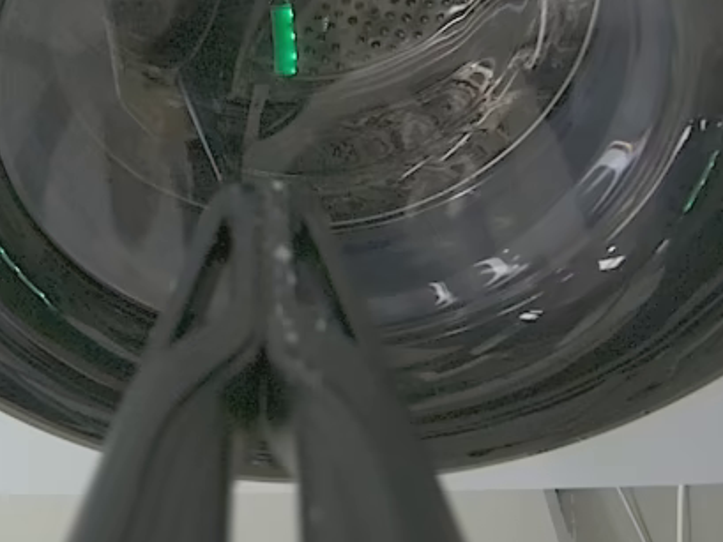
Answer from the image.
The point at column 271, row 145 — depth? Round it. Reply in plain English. Around 0.43 m.
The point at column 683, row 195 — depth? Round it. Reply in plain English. Around 0.41 m.
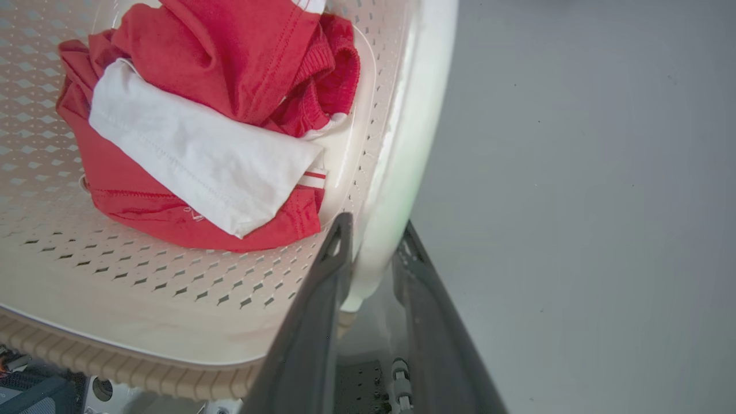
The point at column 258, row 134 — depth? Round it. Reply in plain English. Around 0.19 m.
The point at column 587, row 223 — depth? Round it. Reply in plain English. Around 0.39 m.
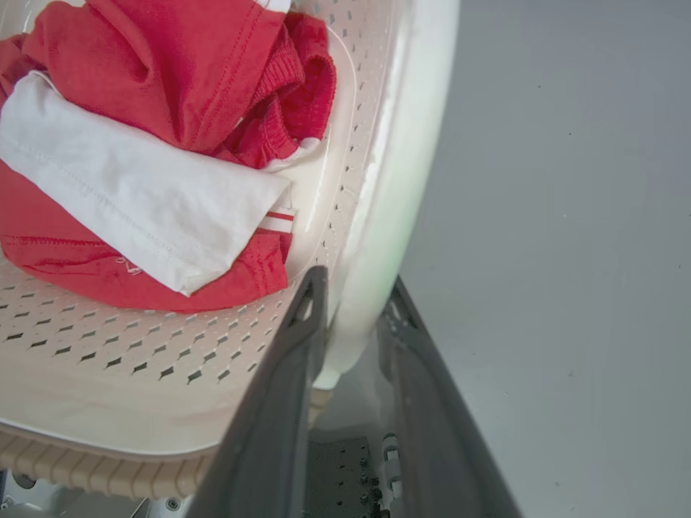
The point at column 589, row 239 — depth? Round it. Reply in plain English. Around 0.39 m.
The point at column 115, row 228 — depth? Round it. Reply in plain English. Around 0.18 m.
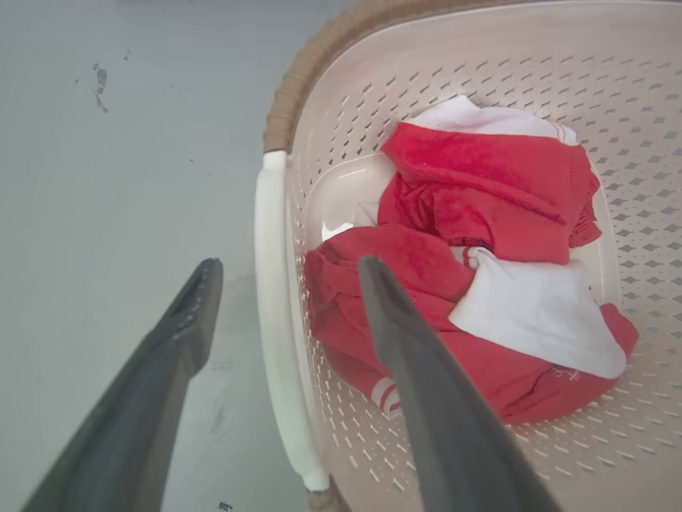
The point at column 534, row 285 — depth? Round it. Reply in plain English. Around 0.24 m.
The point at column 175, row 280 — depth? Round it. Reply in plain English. Around 0.28 m.
